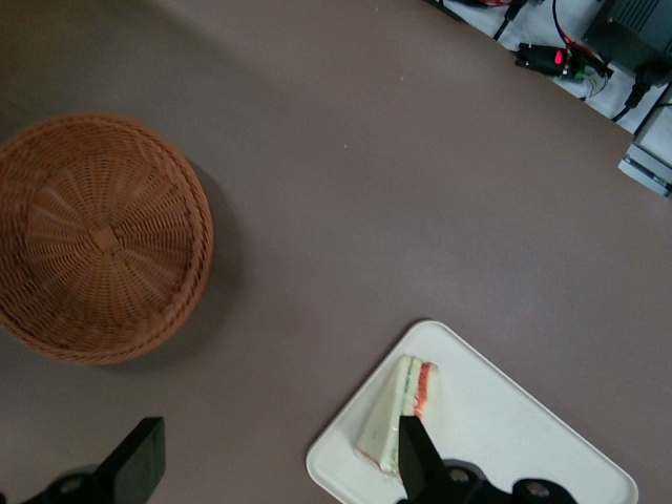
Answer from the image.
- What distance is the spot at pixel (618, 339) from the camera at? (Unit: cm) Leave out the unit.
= 52.0
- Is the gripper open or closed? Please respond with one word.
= Open
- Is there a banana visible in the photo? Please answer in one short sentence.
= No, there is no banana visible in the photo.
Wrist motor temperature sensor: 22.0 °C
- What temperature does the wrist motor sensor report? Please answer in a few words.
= 22.0 °C
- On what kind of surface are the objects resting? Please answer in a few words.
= A plain grey-brown surface
